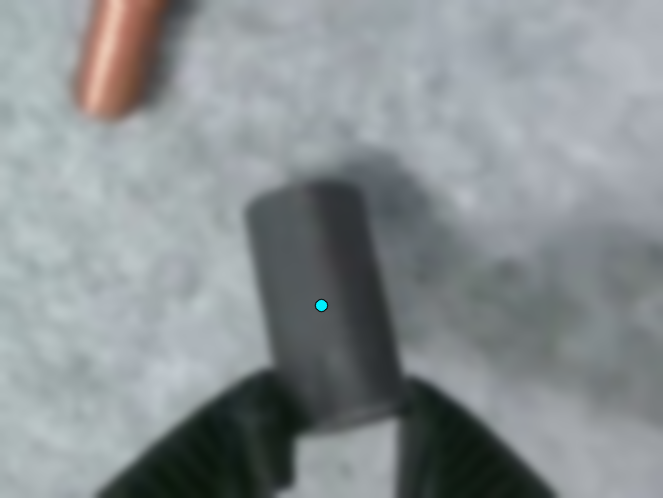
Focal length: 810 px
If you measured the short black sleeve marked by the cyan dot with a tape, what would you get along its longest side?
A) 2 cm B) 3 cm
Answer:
B) 3 cm
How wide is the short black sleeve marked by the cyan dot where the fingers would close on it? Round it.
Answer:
2 cm
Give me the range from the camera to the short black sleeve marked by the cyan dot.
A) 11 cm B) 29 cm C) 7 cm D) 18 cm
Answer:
A) 11 cm
